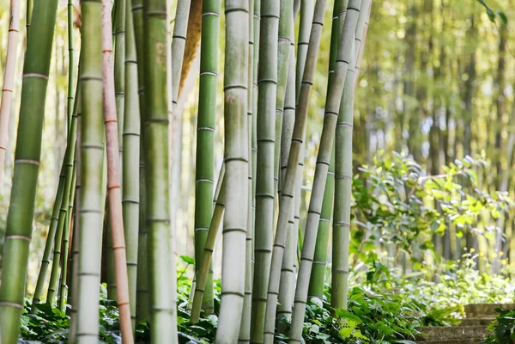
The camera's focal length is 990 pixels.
Input: Could a parallel gripper set to 0.3 feet close around the curved bamboo stem seen at (208,248)?
Output: Yes.
Input: Please report the distance between the lens and the curved bamboo stem seen at (208,248). Use feet. Just the number.
Output: 15.2
